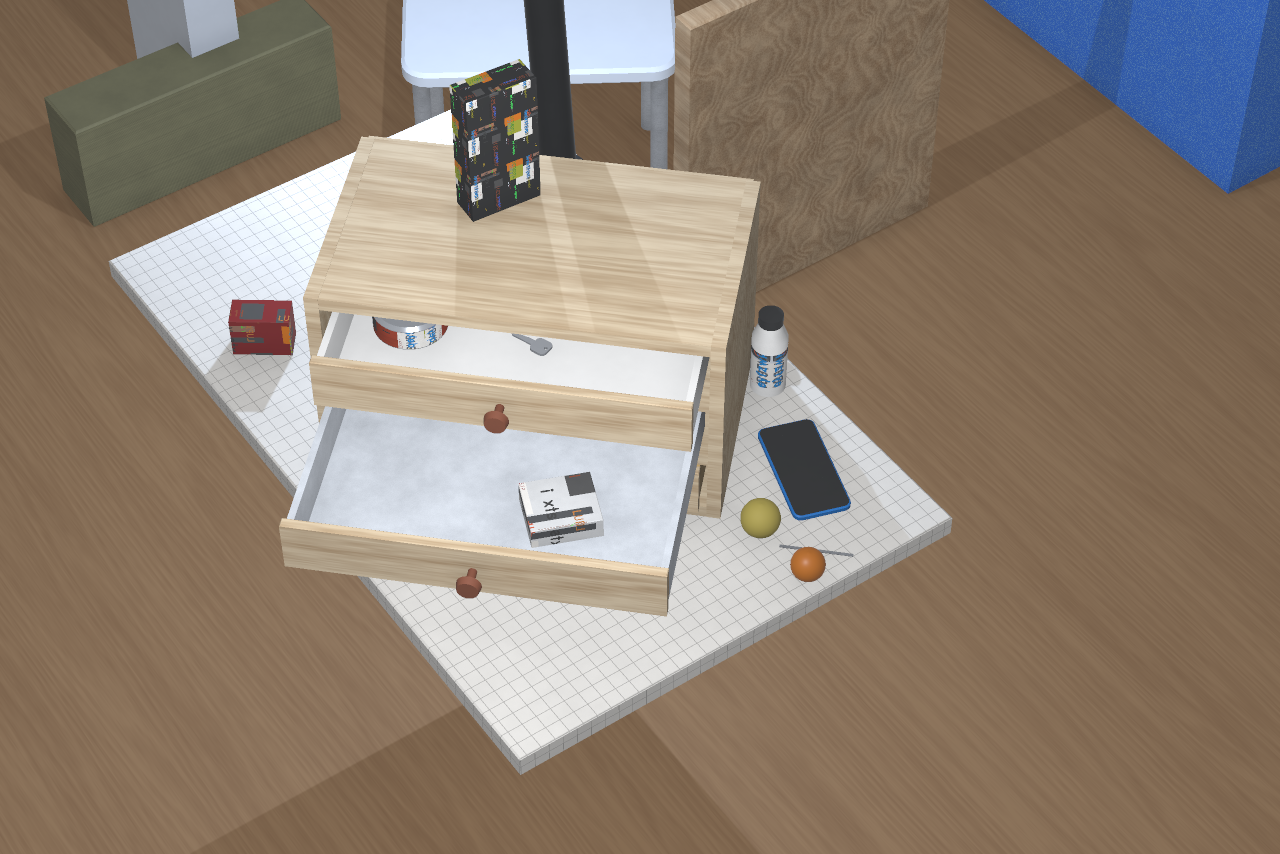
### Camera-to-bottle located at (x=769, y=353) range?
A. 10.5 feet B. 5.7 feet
A. 10.5 feet

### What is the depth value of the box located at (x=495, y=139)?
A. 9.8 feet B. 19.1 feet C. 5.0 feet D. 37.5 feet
A. 9.8 feet

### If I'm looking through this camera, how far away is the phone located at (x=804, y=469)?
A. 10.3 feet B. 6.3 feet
A. 10.3 feet

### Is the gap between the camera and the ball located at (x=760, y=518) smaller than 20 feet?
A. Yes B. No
A. Yes

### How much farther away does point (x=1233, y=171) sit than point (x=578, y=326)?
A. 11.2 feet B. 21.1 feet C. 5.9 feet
C. 5.9 feet

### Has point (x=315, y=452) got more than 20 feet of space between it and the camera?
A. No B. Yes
A. No

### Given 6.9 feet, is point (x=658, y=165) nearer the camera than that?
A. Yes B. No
B. No

